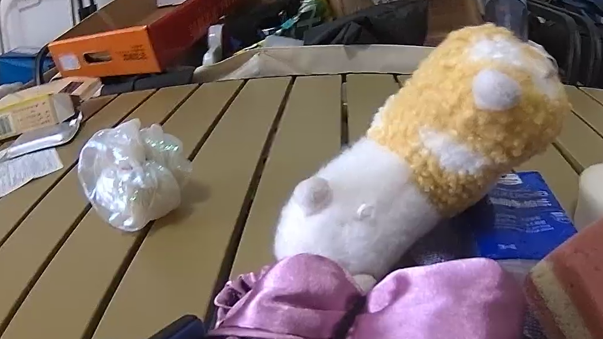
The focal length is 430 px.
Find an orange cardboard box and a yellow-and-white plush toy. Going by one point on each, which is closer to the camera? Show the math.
Orange cardboard box: pixel (144, 33), depth ≈ 48.3 cm
Yellow-and-white plush toy: pixel (432, 154), depth ≈ 15.3 cm
Compare the depths: 15.3 < 48.3
Closer: yellow-and-white plush toy
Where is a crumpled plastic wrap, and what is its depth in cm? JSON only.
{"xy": [132, 177], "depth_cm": 21.2}
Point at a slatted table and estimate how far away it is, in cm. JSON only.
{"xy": [288, 131], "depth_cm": 35.3}
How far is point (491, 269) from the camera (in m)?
0.107
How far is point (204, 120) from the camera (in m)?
0.388
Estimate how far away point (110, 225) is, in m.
0.243
